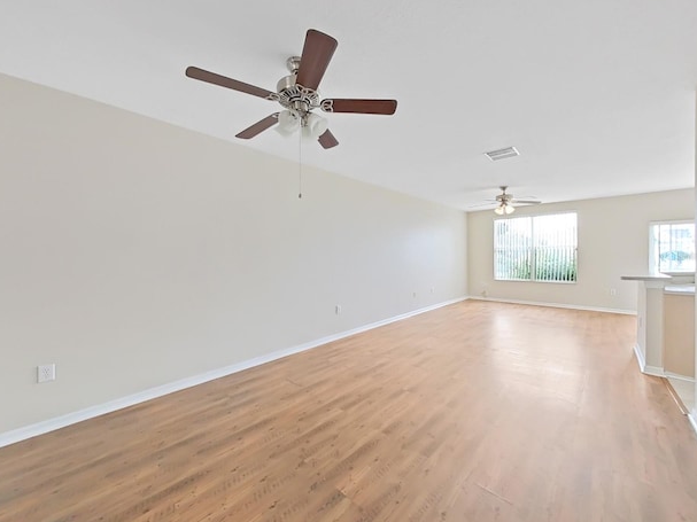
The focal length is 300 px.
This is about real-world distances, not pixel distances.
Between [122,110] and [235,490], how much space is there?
2983mm

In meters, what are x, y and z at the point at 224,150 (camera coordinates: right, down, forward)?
(-1.33, -1.18, 3.24)

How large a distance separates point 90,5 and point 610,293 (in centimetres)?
844

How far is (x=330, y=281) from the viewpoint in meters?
4.41

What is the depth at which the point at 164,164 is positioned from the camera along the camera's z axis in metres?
2.83

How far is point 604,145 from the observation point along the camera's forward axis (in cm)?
324

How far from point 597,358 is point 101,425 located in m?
4.96

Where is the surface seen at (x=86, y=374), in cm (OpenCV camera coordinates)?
(-206, 89, 243)

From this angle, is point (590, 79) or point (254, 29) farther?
point (590, 79)

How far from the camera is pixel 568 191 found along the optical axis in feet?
18.2

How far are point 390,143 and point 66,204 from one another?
2.91 metres

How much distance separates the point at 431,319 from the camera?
18.8 feet

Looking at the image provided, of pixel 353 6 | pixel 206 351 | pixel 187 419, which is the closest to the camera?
pixel 353 6

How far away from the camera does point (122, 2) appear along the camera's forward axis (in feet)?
4.81

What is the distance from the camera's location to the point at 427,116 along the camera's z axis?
8.52 feet

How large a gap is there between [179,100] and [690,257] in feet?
26.9

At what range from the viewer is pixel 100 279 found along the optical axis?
8.17 ft

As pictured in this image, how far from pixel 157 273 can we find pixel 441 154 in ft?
10.8

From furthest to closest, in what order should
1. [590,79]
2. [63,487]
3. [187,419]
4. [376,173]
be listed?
[376,173] → [187,419] → [590,79] → [63,487]

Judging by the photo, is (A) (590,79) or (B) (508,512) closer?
(B) (508,512)

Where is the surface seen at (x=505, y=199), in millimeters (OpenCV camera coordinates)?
(2875, -1137, 5438)

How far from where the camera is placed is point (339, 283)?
14.9 ft

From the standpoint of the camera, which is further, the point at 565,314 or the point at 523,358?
the point at 565,314
